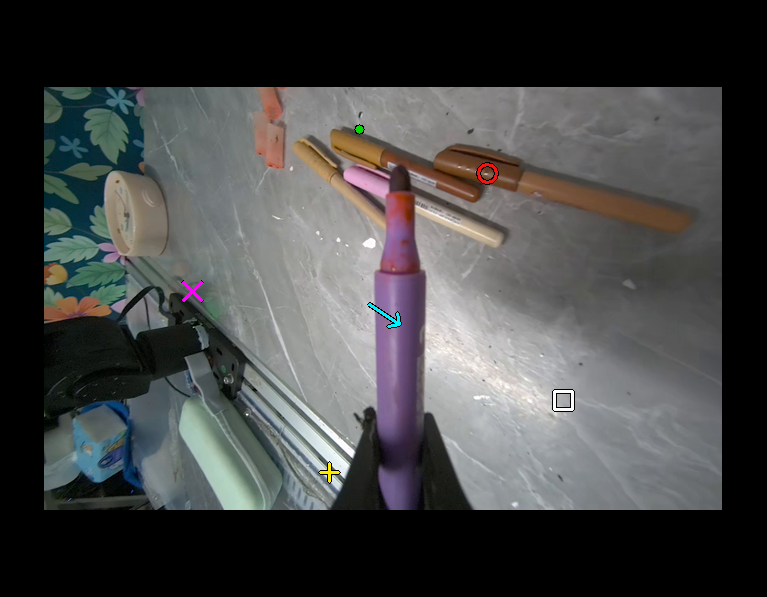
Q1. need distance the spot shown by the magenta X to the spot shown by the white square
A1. 49.2 cm.

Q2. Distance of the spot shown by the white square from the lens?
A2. 15.5 cm.

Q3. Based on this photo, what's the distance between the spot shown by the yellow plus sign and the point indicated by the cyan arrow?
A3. 28.5 cm.

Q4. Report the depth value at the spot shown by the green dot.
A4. 20.2 cm.

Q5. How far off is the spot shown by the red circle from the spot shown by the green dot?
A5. 11.9 cm.

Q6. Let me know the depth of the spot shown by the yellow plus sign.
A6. 26.9 cm.

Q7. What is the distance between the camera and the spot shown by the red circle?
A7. 15.0 cm.

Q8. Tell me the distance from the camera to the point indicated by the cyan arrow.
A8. 6.6 cm.

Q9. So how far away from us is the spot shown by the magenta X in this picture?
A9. 37.6 cm.

